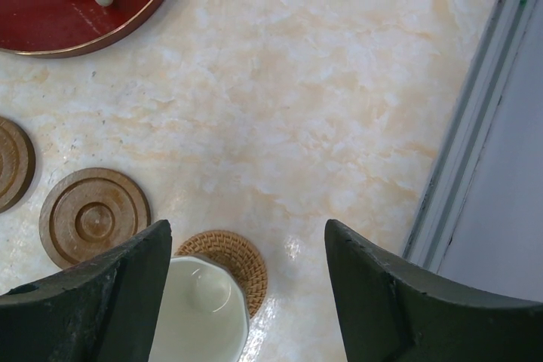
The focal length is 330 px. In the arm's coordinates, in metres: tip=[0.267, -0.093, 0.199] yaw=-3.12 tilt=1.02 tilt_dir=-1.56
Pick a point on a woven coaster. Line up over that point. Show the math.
Woven coaster: at (226, 248)
Going straight down, the gripper lands at: (248, 231)
Gap right in the image ≈ -0.022 m
Gap up in the image ≈ -0.018 m
Image right, in the arm's axes = (cos(yaw), sin(yaw)) = (cos(-3.12), sin(-3.12)) = (-1.000, -0.022)
Image up, in the arm's axes = (-sin(yaw), cos(yaw)) = (0.022, -1.000)
Move = gap right × image right + gap up × image up = -0.022 × (-1.000, -0.022) + (-0.018) × (0.022, -1.000) = (0.022, 0.018) m
New position = tip + move = (0.267, -0.093) + (0.022, 0.018) = (0.289, -0.075) m
Length of the move = √(0.022² + 0.018²) = 0.028 m
Already lined up (within 0.02 m)? 0.028 ≥ 0.02, so no
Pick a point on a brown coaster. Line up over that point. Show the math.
Brown coaster: at (95, 211)
Going straight down, the gripper lands at: (248, 231)
Gap right in the image ≈ -0.156 m
Gap up in the image ≈ 0.019 m
Image right, in the arm's axes = (cos(yaw), sin(yaw)) = (cos(-3.12), sin(-3.12)) = (-1.000, -0.022)
Image up, in the arm's axes = (-sin(yaw), cos(yaw)) = (0.022, -1.000)
Move = gap right × image right + gap up × image up = -0.156 × (-1.000, -0.022) + 0.019 × (0.022, -1.000) = (0.156, -0.016) m
New position = tip + move = (0.267, -0.093) + (0.156, -0.016) = (0.423, -0.109) m
Length of the move = √(0.156² + (-0.016)²) = 0.157 m
Already lined up (within 0.02 m)? 0.157 ≥ 0.02, so no
